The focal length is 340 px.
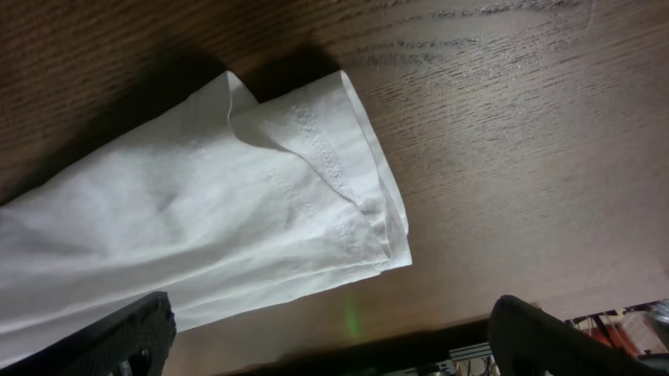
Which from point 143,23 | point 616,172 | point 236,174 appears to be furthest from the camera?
point 616,172

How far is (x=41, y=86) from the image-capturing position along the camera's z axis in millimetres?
117

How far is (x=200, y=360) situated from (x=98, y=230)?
0.818 ft

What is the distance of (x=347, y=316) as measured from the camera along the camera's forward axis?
30.0 centimetres

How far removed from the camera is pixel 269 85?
0.127 meters

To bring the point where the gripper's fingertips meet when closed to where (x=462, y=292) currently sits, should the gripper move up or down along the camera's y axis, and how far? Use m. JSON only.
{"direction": "down", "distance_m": 0.056}

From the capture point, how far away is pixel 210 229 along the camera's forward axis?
161mm

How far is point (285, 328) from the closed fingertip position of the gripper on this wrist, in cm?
23.4

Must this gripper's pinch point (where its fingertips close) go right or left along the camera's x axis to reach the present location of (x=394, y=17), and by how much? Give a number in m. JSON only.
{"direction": "right", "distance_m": 0.021}

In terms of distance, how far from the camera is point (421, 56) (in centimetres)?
12.5

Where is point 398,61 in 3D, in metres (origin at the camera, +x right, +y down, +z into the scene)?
(0.025, -0.047, 0.125)

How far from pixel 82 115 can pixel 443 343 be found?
1.272ft

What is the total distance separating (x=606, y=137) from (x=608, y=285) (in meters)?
0.225

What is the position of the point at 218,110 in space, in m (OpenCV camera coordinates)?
(-0.040, -0.027, 0.121)

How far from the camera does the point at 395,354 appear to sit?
393mm

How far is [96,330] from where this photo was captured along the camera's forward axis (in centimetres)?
6.9

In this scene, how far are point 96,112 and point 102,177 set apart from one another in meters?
0.026

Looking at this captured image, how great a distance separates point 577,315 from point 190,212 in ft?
1.380

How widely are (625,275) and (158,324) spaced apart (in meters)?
0.375

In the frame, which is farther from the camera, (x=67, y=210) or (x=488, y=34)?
(x=67, y=210)

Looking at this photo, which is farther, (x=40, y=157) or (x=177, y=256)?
(x=177, y=256)

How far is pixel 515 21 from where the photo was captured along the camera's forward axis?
118 millimetres

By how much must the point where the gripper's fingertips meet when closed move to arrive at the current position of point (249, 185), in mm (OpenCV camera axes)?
(-35, -35, 49)

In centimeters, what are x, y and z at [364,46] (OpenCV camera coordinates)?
(1.2, -5.0, 11.9)

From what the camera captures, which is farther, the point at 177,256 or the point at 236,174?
the point at 177,256

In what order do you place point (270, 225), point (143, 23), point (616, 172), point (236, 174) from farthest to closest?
point (616, 172)
point (270, 225)
point (236, 174)
point (143, 23)

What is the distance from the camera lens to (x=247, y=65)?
12.0 centimetres
